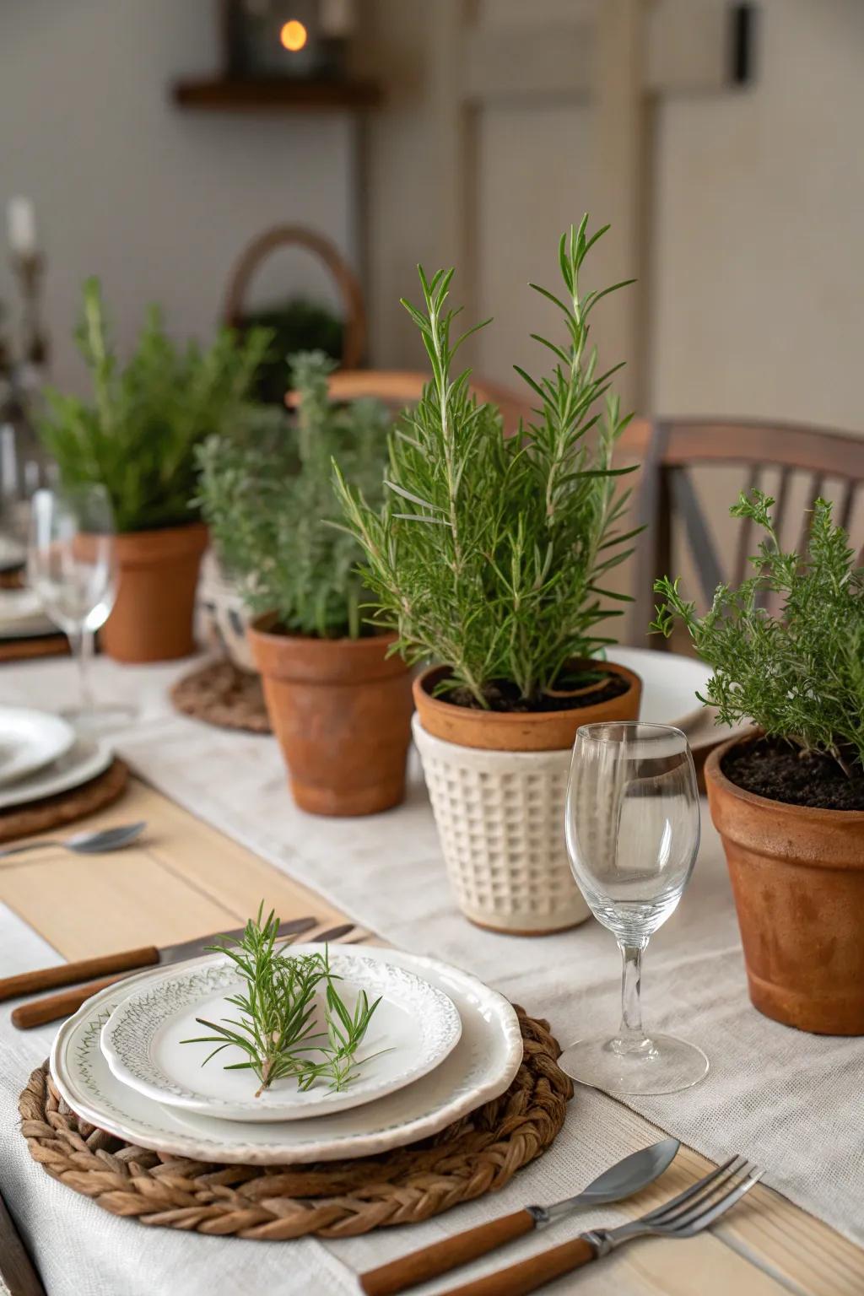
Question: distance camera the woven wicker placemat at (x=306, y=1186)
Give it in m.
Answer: 1.19 meters

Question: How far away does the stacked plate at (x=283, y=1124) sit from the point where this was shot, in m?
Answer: 1.23 meters

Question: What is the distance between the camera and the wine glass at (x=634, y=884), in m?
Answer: 1.31 meters

